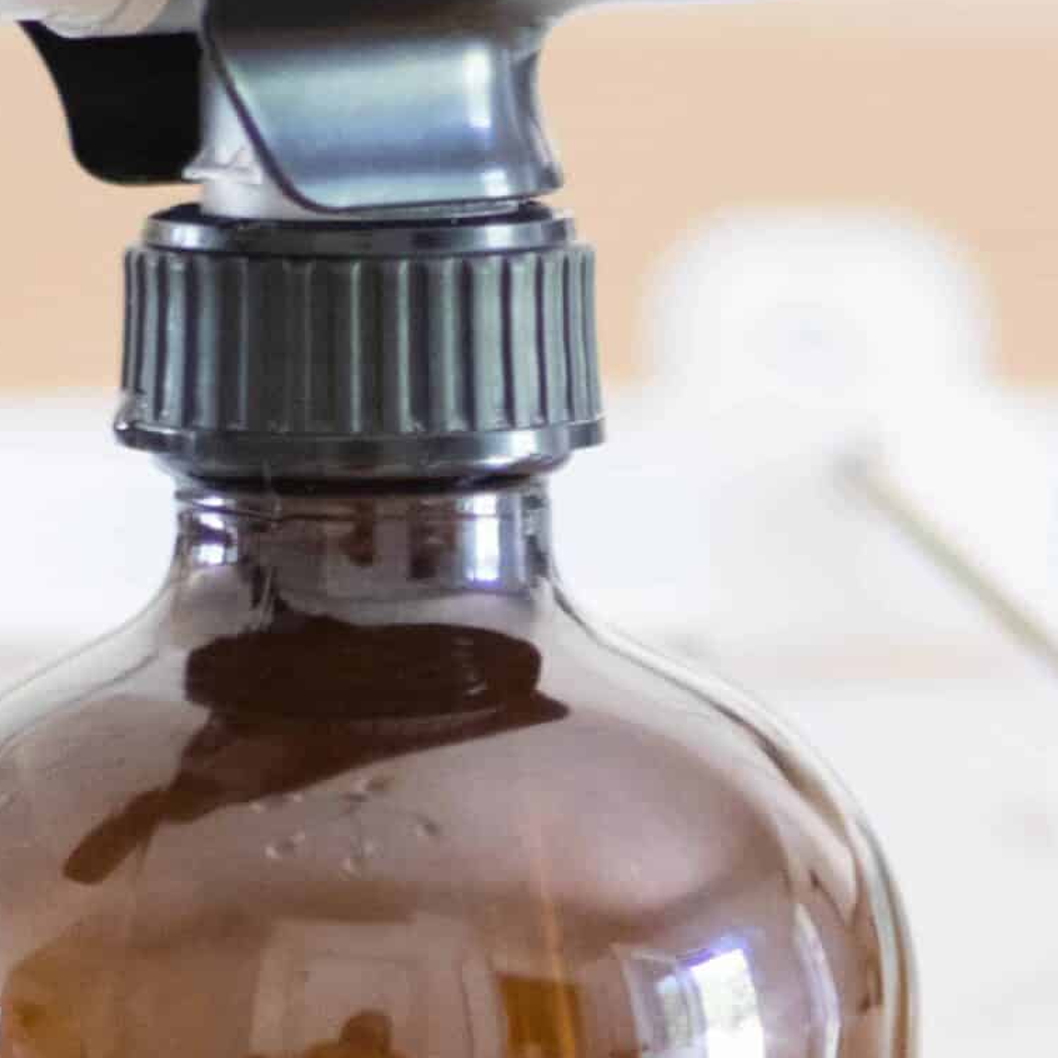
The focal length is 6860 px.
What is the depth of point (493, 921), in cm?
47.2
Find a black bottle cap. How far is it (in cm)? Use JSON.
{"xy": [360, 346], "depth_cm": 46.8}
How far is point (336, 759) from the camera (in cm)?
47.7
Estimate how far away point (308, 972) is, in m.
0.470
